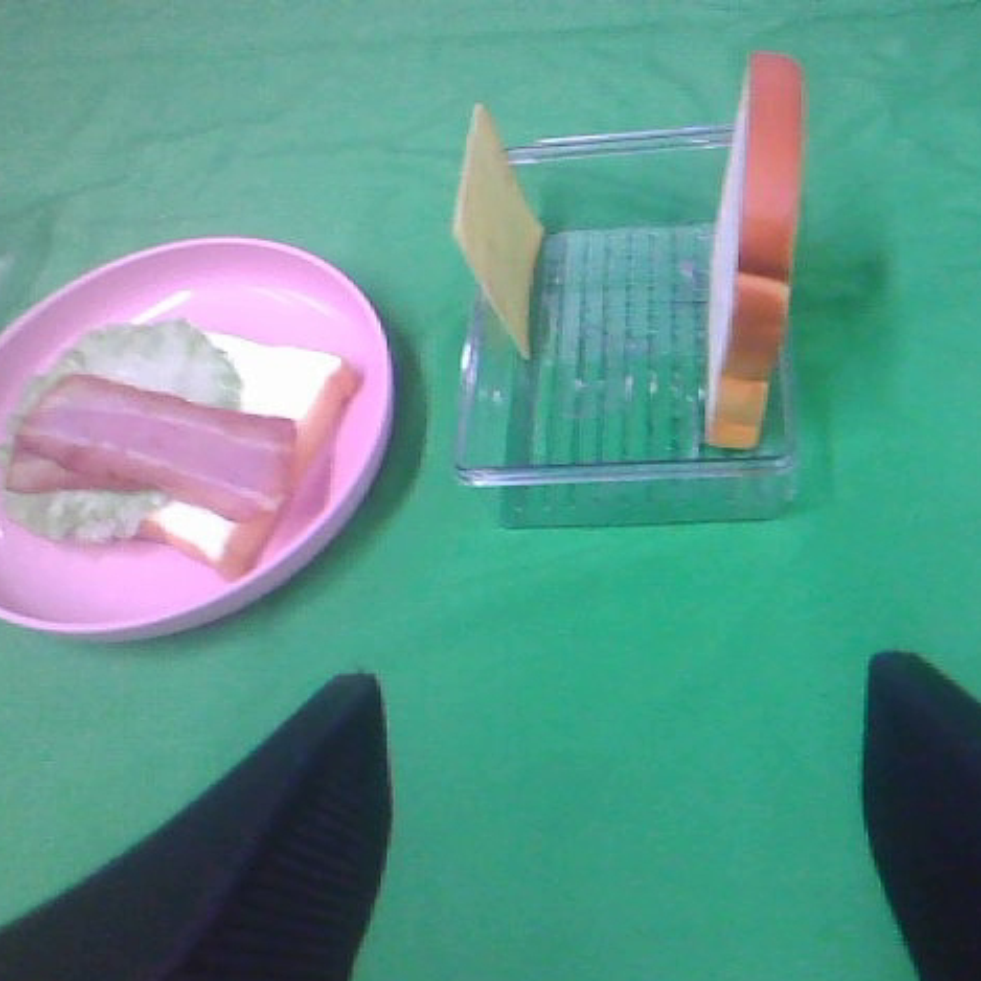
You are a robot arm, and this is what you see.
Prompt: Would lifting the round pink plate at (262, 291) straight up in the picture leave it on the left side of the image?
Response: yes

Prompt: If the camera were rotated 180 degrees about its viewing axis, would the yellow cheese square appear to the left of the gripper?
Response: no

